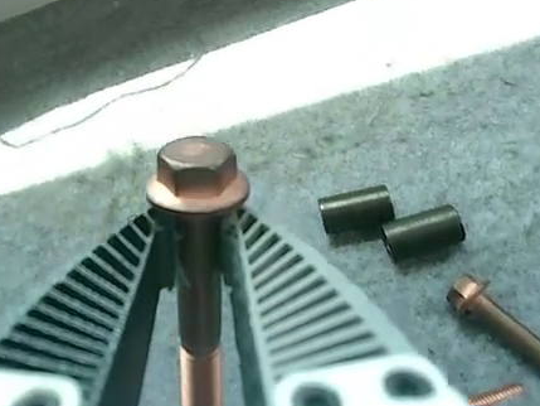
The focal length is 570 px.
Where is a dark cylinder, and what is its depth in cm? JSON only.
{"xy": [421, 235], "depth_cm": 26.1}
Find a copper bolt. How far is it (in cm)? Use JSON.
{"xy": [467, 295], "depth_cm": 24.0}
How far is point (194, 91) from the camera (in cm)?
37.1
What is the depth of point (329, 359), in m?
0.077
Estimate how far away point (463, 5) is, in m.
0.348
